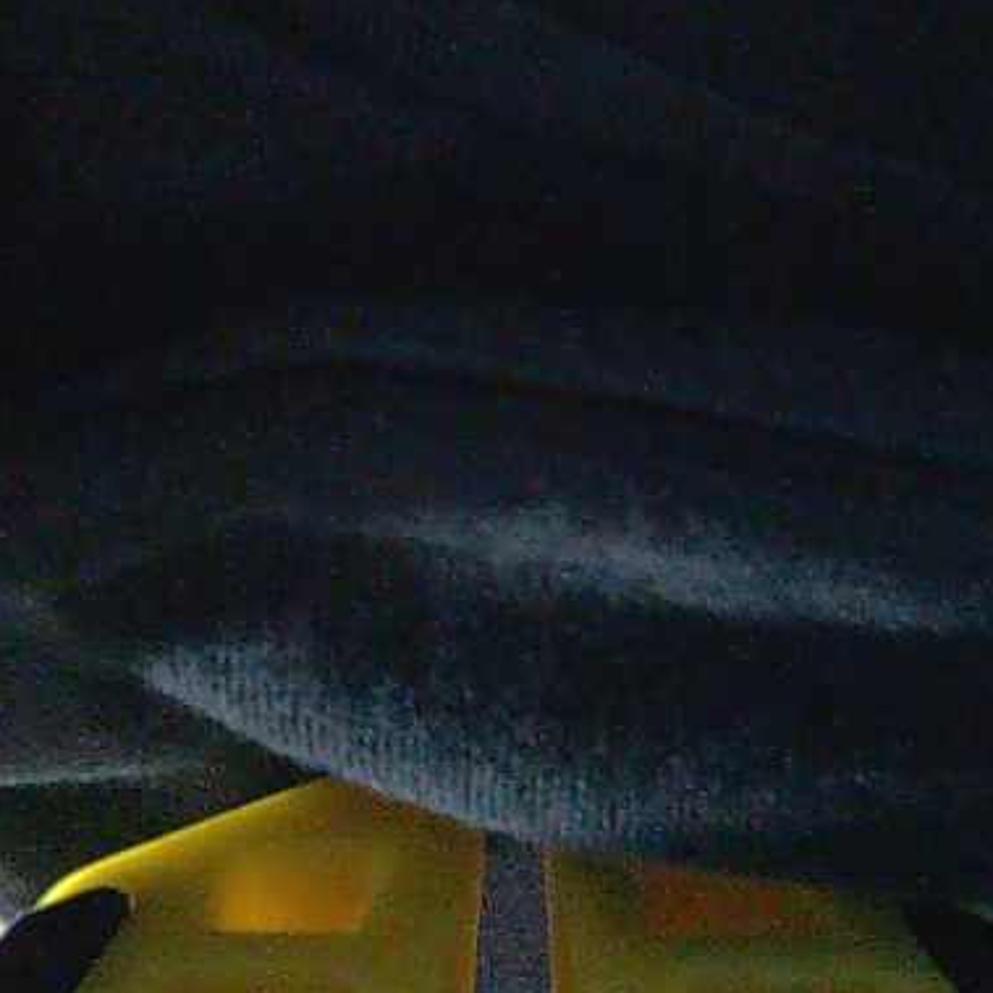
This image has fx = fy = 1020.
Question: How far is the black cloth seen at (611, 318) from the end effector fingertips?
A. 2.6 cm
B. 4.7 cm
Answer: B

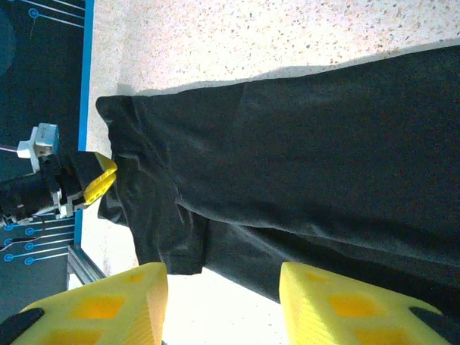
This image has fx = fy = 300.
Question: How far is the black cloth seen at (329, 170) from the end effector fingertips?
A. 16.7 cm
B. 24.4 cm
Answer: A

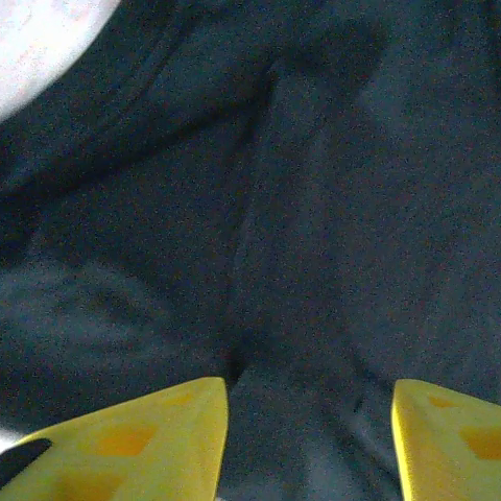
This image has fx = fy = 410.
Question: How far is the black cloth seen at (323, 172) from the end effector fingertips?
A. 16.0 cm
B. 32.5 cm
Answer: A

